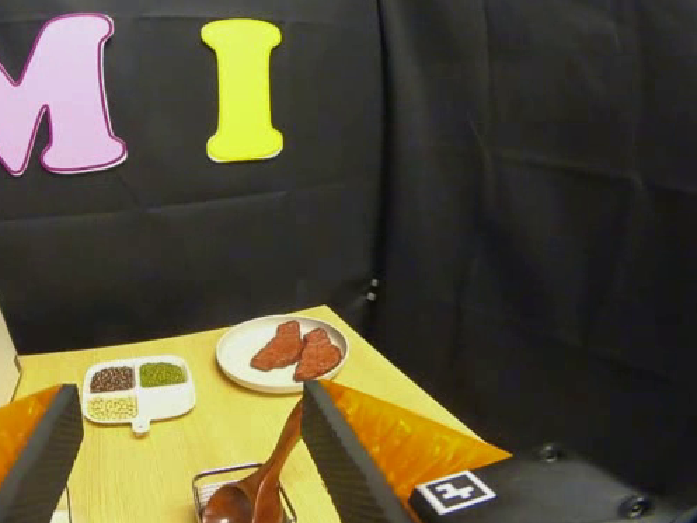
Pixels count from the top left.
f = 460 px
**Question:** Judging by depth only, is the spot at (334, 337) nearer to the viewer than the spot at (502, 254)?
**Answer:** Yes.

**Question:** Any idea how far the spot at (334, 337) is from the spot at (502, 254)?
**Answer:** 44.4 cm.

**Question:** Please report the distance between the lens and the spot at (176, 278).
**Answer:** 81.0 cm.

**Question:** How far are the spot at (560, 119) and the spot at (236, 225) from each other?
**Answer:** 69.9 cm.

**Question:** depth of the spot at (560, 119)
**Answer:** 78.4 cm.

